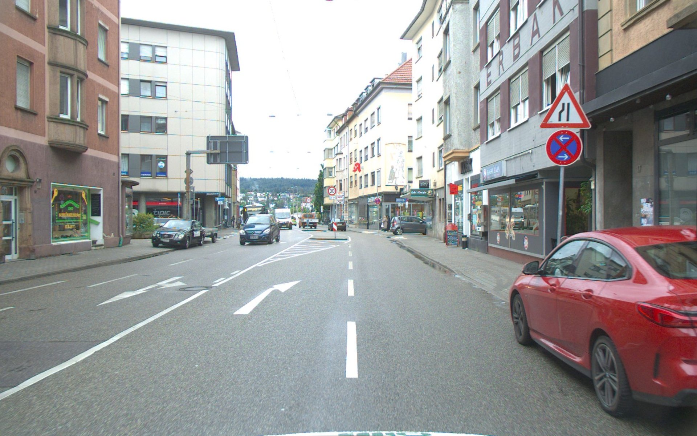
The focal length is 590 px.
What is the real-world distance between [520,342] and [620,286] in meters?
2.86

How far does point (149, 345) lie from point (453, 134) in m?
22.2

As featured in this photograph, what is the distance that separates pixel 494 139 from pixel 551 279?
15.4 metres

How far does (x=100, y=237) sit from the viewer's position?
26.9 meters

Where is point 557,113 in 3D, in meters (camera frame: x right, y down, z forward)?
(3.46, -1.63, 10.00)

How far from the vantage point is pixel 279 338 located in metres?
7.47

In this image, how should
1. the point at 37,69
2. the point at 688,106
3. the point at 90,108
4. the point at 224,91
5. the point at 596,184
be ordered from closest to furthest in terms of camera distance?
the point at 688,106
the point at 596,184
the point at 37,69
the point at 90,108
the point at 224,91

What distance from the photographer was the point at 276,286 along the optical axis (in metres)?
12.8

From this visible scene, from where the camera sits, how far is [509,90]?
19.1 m

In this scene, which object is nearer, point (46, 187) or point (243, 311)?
point (243, 311)

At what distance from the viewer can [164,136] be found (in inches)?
2084

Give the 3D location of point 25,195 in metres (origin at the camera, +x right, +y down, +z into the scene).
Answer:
(-11.53, -0.63, 20.57)

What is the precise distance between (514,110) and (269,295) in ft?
37.3

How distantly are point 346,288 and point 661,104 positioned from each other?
686cm

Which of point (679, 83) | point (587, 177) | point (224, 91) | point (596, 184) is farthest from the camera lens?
point (224, 91)

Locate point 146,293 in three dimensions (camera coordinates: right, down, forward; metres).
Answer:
(-4.16, 1.50, 11.75)

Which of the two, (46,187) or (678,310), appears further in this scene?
(46,187)

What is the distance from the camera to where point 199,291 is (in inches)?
457

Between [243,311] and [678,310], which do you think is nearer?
[678,310]

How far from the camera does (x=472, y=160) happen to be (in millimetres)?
26522

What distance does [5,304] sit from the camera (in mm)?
11088

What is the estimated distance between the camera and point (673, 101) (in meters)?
9.77

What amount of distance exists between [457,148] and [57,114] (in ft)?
55.2
